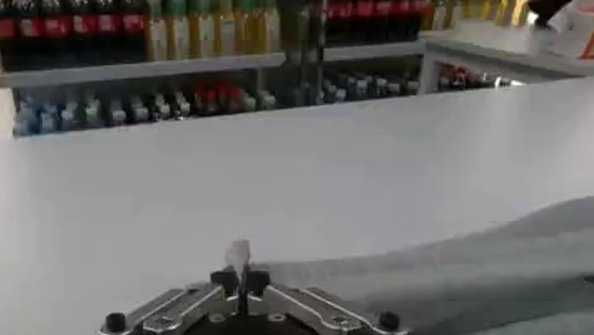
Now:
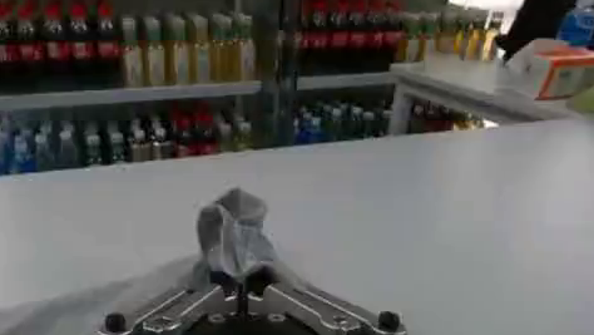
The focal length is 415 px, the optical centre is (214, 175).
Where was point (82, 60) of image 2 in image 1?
[106, 34]
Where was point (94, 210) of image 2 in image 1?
[153, 162]
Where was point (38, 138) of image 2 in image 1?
[64, 114]
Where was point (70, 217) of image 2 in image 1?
[131, 169]
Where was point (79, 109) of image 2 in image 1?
[103, 85]
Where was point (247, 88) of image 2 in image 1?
[272, 60]
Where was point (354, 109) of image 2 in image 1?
[378, 81]
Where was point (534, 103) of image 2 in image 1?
[578, 62]
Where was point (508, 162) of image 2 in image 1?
[563, 114]
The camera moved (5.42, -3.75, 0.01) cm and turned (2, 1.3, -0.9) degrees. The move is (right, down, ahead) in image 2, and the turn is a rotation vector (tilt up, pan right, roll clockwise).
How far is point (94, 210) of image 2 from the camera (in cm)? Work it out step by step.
Same point in image 1: (153, 162)
Lens distortion: small
Corrected for the turn = (153, 162) rotated by (-2, -1.3, 0.9) degrees = (143, 175)
Parallax in x = 143 − 94 = 49 px
Pixels from centre = 143 − 214 = -71 px
Depth = (focal length × move right − pixels from centre × move ahead) ÷ parallax = (415 × 5.42 − (-71) × 0.01) ÷ 49 = (2249.3 − (-0.71)) ÷ 49 = 2250.01 ÷ 49 = 45.9 cm
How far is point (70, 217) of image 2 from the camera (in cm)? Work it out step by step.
Same point in image 1: (131, 169)
Lens distortion: small
Corrected for the turn = (131, 169) rotated by (-2, -1.3, 0.9) degrees = (121, 182)
Parallax in x = 121 − 70 = 51 px
Pixels from centre = 121 − 214 = -93 px
Depth = (focal length × move right − pixels from centre × move ahead) ÷ parallax = (415 × 5.42 − (-93) × 0.01) ÷ 51 = (2249.3 − (-0.93)) ÷ 51 = 2250.23 ÷ 51 = 44.1 cm
